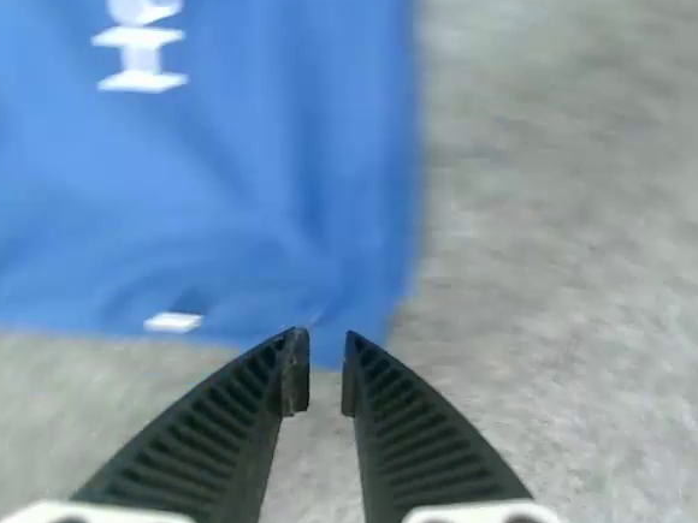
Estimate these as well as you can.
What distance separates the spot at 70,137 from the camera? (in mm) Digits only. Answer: 187
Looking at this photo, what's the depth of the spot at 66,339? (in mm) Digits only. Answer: 215
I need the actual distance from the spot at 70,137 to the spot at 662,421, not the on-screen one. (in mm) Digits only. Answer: 269
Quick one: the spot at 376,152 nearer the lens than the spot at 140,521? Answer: nope
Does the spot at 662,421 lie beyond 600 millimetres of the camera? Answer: nope
